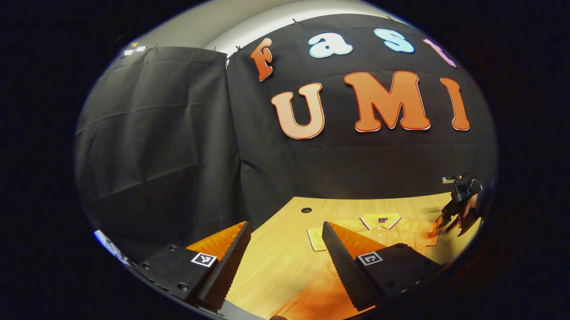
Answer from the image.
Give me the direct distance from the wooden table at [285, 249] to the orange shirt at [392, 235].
My estimate is 397mm.
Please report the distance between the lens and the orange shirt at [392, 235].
The camera is 335mm from the orange shirt at [392, 235].
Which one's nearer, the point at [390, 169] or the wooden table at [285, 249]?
The wooden table at [285, 249], by the look of it.
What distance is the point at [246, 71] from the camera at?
721mm or so.
